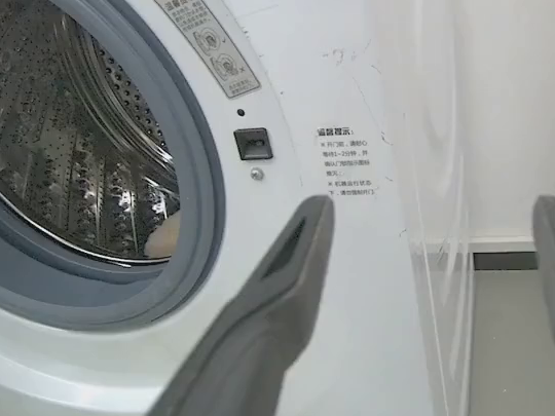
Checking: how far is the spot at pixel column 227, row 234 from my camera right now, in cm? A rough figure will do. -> 40 centimetres
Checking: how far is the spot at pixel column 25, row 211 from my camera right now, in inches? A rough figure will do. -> 25 inches
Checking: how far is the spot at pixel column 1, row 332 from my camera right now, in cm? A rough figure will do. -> 57 centimetres
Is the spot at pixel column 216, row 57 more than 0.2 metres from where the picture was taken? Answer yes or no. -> Yes
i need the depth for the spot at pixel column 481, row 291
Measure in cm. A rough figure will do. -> 87 centimetres
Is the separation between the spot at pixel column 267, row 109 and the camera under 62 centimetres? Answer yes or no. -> Yes
